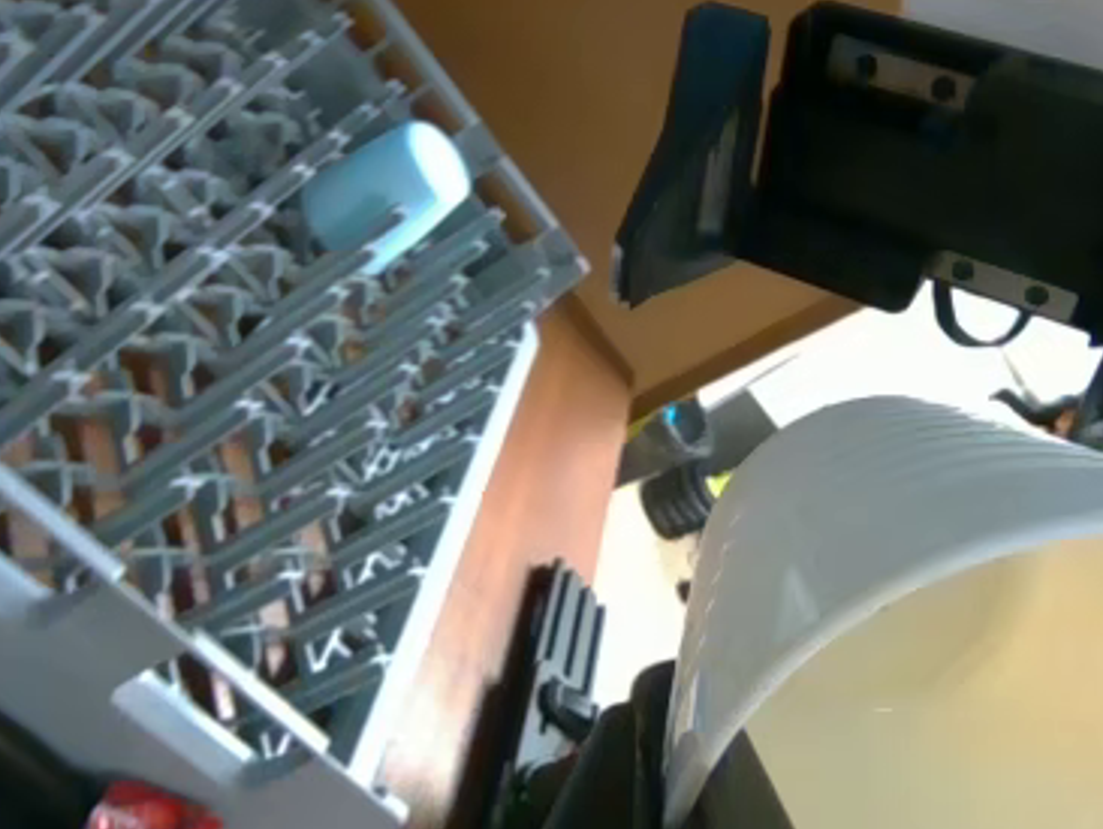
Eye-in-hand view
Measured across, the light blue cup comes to 0.063 metres.
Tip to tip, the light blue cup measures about 0.102 metres.
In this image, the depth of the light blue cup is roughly 0.599 metres.
